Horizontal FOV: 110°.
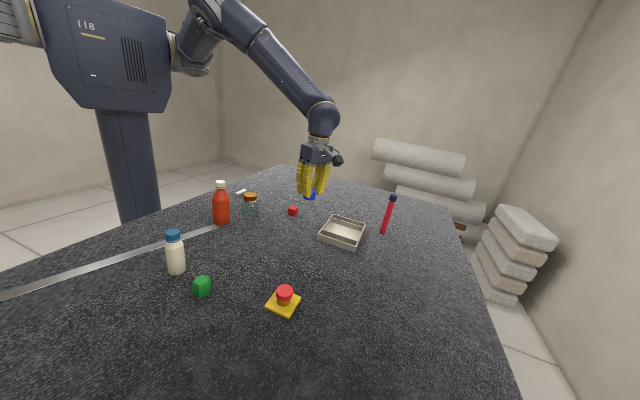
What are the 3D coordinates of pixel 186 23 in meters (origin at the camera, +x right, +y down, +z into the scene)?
(-0.368, -0.487, 0.625)

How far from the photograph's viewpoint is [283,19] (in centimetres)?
284.4

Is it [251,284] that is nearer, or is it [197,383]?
[197,383]

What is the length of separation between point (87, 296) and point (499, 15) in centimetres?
340.3

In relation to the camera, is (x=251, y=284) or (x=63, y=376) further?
(x=251, y=284)

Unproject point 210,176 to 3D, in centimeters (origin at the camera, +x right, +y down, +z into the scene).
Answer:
(-151.1, -32.4, 312.5)

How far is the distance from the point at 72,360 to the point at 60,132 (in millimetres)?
2664

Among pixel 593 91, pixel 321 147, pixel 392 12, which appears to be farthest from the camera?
pixel 392 12

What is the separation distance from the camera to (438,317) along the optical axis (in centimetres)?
56.6

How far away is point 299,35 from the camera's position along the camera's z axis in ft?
9.321

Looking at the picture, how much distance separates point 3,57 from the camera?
64.49 inches

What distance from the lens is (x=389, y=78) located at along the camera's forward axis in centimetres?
265.6

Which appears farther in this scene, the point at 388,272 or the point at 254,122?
the point at 254,122

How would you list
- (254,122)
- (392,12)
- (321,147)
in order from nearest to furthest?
(321,147), (392,12), (254,122)

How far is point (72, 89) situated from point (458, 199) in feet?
9.183

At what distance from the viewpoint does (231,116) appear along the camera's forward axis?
358.0 centimetres

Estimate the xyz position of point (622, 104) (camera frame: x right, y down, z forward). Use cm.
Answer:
(190.6, -60.2, 142.7)

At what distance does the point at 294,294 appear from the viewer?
551 millimetres

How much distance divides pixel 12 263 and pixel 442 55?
3870 millimetres

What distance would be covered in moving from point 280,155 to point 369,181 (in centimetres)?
141.5

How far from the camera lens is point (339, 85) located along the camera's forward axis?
2872 millimetres

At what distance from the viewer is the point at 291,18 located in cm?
280.8

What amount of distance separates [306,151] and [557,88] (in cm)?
288.5
